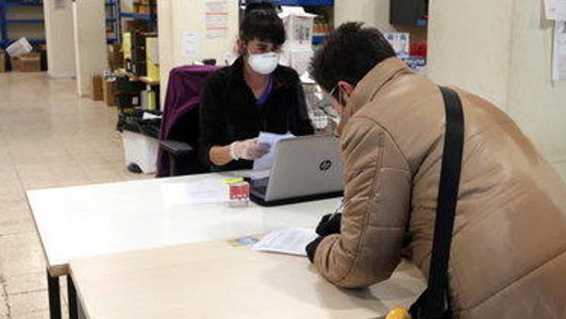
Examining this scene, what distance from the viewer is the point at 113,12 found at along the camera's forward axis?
1326 centimetres

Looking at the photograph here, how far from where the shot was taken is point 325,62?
1.70m

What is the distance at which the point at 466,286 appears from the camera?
1.38 metres

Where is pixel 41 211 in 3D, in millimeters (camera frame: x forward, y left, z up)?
(2297, 808, -175)

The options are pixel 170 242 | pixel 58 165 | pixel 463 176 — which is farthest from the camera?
pixel 58 165

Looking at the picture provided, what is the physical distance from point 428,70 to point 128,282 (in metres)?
1.63

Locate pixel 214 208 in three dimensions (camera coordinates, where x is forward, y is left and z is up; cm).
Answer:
(238, 24, -17)

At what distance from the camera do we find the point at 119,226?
2146 mm

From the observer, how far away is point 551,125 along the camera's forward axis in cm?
256

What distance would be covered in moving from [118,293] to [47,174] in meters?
4.81

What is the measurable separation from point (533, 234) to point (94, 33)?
33.7 ft

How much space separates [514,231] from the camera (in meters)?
1.36

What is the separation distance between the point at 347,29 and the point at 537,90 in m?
1.10

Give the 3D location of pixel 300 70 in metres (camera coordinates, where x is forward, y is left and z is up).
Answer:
(3.60, -0.09, 0.46)

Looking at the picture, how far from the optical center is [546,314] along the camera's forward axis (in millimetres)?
1360

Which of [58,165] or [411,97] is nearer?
[411,97]

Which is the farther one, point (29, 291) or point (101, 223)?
point (29, 291)

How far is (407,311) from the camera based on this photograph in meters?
1.44

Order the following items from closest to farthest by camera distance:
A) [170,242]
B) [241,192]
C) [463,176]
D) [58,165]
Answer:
[463,176], [170,242], [241,192], [58,165]

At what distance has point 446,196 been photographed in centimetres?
138

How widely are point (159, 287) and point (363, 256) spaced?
508 millimetres

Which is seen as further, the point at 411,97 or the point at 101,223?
the point at 101,223

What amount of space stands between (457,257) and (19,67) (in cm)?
1483
